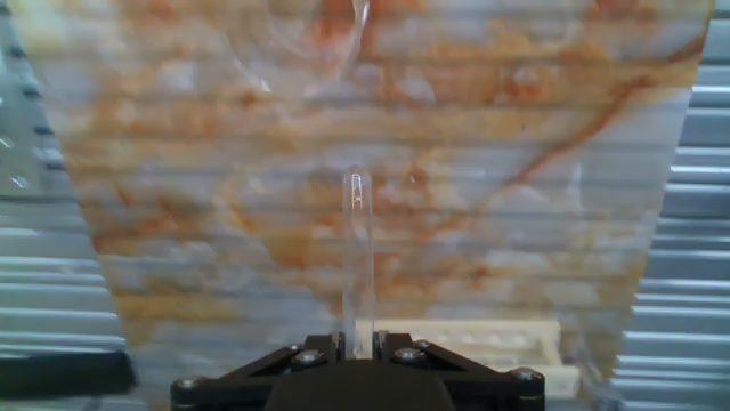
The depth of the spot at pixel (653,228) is 534 mm.
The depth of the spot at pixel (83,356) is 657 mm.
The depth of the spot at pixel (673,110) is 472 mm.
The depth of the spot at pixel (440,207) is 534 mm.
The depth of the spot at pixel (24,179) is 534 mm.
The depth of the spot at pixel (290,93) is 483 mm.
